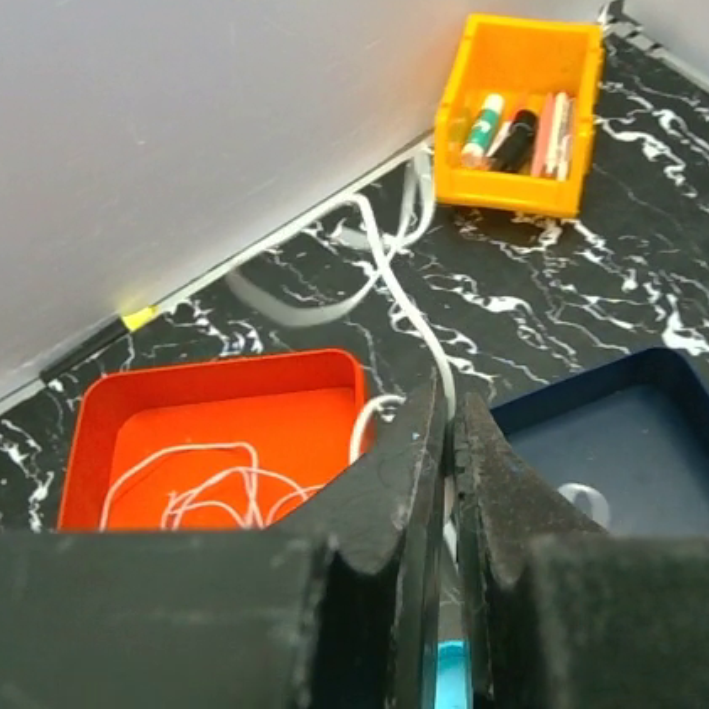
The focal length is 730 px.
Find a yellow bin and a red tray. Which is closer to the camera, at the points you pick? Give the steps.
Yellow bin: at (527, 59), depth ≈ 66.4 cm
Red tray: at (270, 401), depth ≈ 52.6 cm
Compare the depths: 52.6 < 66.4
Answer: red tray
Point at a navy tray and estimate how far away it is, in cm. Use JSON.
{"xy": [622, 430], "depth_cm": 50.8}
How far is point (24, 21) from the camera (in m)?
0.412
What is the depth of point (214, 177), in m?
0.567
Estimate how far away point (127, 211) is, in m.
0.533
